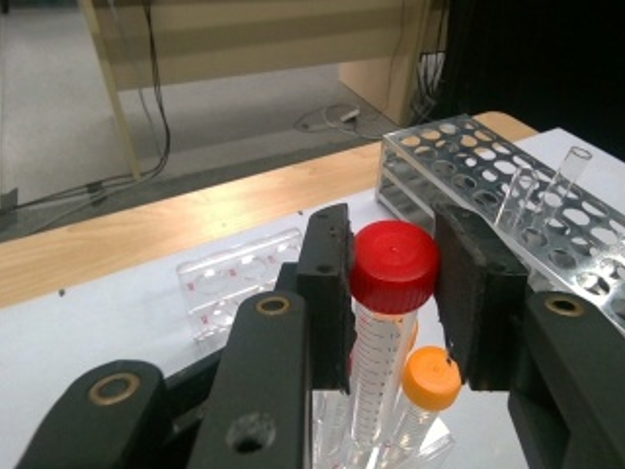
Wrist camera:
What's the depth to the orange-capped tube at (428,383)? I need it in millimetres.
The camera is 144 mm from the orange-capped tube at (428,383).
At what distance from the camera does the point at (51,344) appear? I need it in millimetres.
The camera is 294 mm from the point at (51,344).
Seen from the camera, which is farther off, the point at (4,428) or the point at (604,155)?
The point at (604,155) is the farther one.
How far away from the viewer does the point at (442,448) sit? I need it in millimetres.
Close to 177 mm.
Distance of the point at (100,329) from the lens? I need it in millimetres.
It's 303 mm away.
